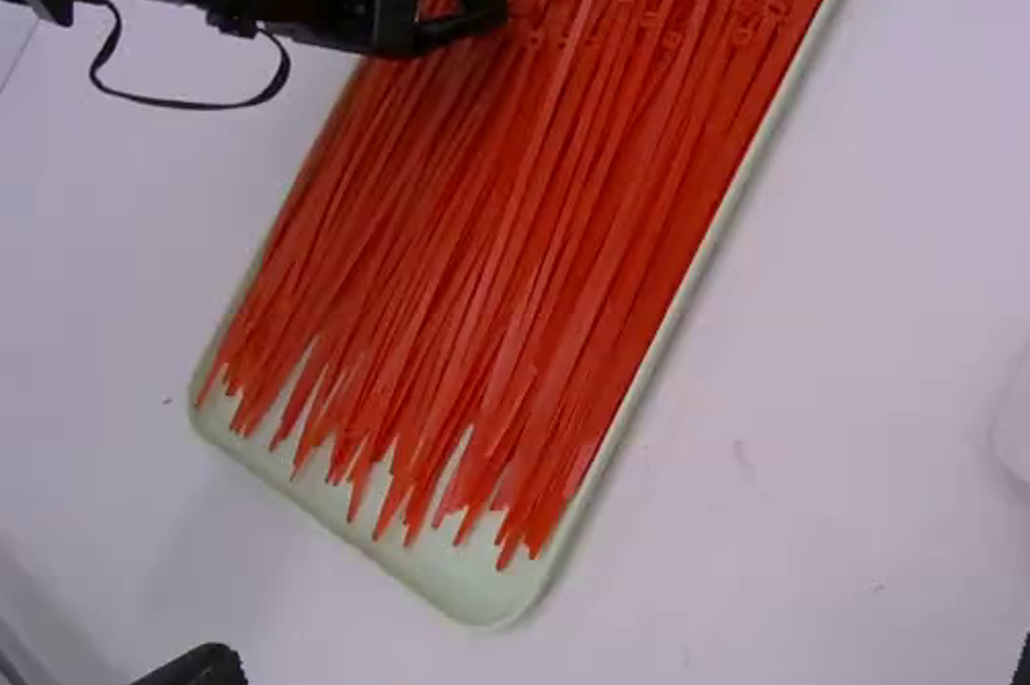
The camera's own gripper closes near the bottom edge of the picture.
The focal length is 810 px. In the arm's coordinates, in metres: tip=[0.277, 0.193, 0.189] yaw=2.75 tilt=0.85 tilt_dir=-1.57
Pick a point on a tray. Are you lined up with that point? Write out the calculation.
Tray: pixel (481, 593)
Spot straight below the gripper: (881, 657)
Gap right in the image ≈ -0.169 m
Gap up in the image ≈ 0.029 m
Image right, in the arm's axes = (cos(yaw), sin(yaw)) = (cos(2.75), sin(2.75)) = (-0.924, 0.382)
Image up, in the arm's axes = (-sin(yaw), cos(yaw)) = (-0.382, -0.924)
Move = gap right × image right + gap up × image up = -0.169 × (-0.924, 0.382) + 0.029 × (-0.382, -0.924) = (0.145, -0.091) m
Goal = tip + move = (0.277, 0.193) + (0.145, -0.091) = (0.422, 0.102) m
Length of the move = √(0.145² + (-0.091)²) = 0.171 m
Lined up (within 0.02 m)? 0.171 ≥ 0.02, so no
